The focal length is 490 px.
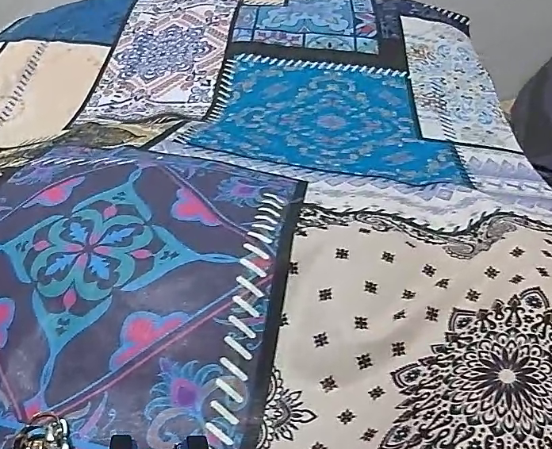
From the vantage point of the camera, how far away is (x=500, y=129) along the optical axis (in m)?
0.523

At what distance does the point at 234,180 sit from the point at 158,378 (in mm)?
145

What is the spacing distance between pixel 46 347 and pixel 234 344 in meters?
0.096

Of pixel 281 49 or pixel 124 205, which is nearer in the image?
pixel 124 205

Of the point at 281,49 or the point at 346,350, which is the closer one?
the point at 346,350

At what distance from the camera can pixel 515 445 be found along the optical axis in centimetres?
14.3

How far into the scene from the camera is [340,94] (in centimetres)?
56.6

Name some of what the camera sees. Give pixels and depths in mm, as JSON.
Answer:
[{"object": "patchwork bedspread", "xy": [443, 316], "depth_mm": 217}]

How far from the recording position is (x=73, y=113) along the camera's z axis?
57.5 centimetres

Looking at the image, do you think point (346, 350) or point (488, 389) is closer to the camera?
point (488, 389)

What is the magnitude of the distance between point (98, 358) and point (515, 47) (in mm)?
1543

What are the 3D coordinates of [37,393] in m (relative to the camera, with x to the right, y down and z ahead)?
(-0.115, 0.080, 0.207)

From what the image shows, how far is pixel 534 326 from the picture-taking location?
0.184 meters

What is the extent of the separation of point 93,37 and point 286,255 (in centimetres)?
58.1

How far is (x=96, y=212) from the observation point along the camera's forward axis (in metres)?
0.276

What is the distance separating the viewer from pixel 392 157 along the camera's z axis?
1.505ft

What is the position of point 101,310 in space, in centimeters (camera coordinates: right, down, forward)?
(-8.6, 4.2, 22.8)

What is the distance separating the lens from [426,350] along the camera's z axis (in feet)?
0.680
